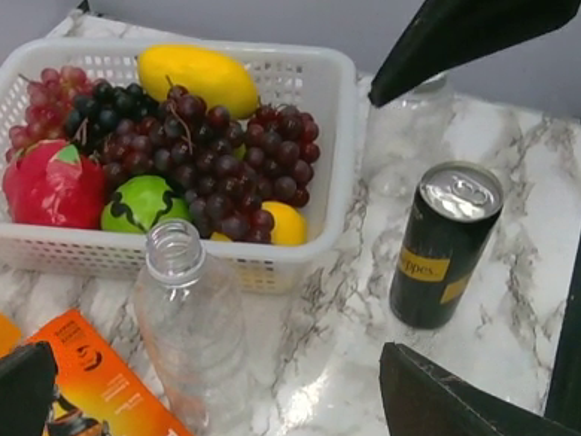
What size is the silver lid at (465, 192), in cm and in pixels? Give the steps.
Real size ≈ 5.5 cm
Endpoints: (420, 192), (502, 192)
Apparent size = 502 − 420 = 82 px
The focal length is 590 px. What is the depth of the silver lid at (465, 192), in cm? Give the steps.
Depth = focal length × real size ÷ apparent size = 590 × 5.5 ÷ 82 = 39.6 cm
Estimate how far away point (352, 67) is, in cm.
54.4
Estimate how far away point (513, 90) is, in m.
0.70
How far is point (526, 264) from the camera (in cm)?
52.8
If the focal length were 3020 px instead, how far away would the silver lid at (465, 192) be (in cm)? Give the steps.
Depth = focal length × real size ÷ apparent size = 3020 × 5.5 ÷ 82 = 202.6 cm
